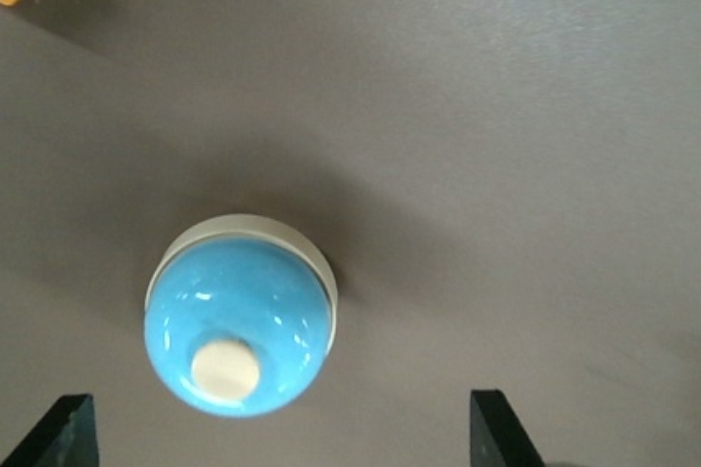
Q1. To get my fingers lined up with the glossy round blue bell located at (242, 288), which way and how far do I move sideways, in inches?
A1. Should be 0.5 inches to the left.

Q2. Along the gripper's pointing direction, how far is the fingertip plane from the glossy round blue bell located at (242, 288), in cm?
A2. The glossy round blue bell located at (242, 288) is 2.2 centimeters ahead.

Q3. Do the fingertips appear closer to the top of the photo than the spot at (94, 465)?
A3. Yes.

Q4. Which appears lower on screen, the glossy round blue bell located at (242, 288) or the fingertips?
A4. In the image, the fingertips appear lower than the glossy round blue bell located at (242, 288).

